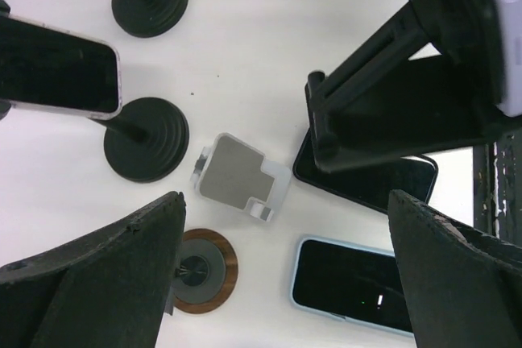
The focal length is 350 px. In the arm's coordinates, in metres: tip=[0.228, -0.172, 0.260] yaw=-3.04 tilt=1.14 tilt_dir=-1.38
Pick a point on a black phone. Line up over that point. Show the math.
Black phone: at (363, 184)
Going straight down, the gripper lands at: (332, 226)
Error right in the picture ≈ 0.037 m
Error up in the picture ≈ 0.045 m
Picture right, in the arm's axes = (cos(yaw), sin(yaw)) = (cos(-3.04), sin(-3.04)) = (-0.995, -0.101)
Picture up, in the arm's axes = (-sin(yaw), cos(yaw)) = (0.101, -0.995)
Move = error right × picture right + error up × picture up = 0.037 × (-0.995, -0.101) + 0.045 × (0.101, -0.995) = (-0.032, -0.049) m
Target = tip + move = (0.228, -0.172) + (-0.032, -0.049) = (0.196, -0.221) m
Distance to move = √((-0.032)² + (-0.049)²) = 0.059 m
Already lined up (within 0.02 m)? 0.059 ≥ 0.02, so no
